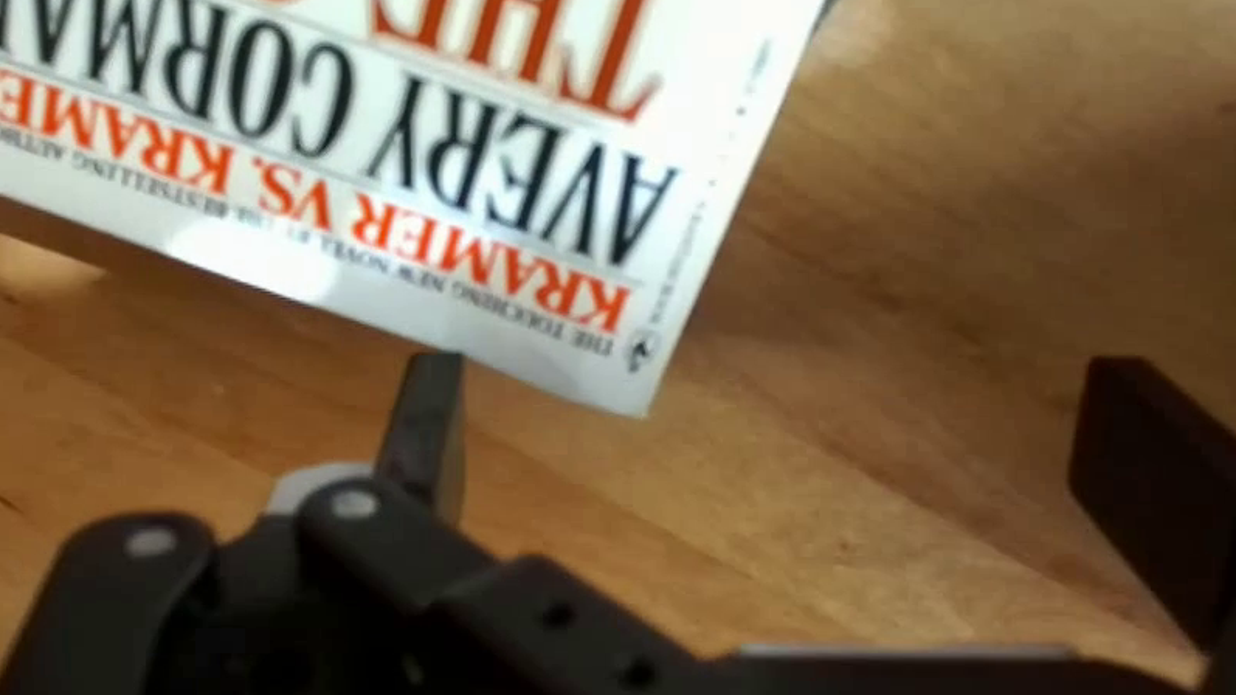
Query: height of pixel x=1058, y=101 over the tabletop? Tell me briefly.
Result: It's 0.000 metres up.
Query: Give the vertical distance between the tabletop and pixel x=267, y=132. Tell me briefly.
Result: Its height is 0.051 metres.
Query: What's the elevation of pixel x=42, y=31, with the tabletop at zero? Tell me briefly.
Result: Its height is 0.052 metres.
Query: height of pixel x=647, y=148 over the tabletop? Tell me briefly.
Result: Its height is 0.050 metres.
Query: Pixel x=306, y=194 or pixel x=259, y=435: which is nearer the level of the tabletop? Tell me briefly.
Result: Pixel x=259, y=435 is lower.
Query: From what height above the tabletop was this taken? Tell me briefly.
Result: It's 0.180 metres up.
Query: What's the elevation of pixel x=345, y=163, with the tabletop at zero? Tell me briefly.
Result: It's 0.051 metres up.
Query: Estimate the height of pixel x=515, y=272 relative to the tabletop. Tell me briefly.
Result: It's 0.051 metres up.
